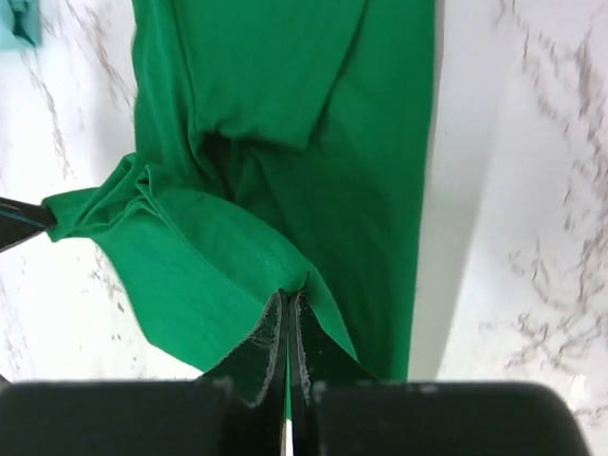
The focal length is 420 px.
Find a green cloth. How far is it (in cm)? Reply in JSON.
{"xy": [273, 174], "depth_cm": 25.0}
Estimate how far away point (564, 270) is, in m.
0.188
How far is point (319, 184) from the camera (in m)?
0.238
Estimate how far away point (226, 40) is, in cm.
24.9
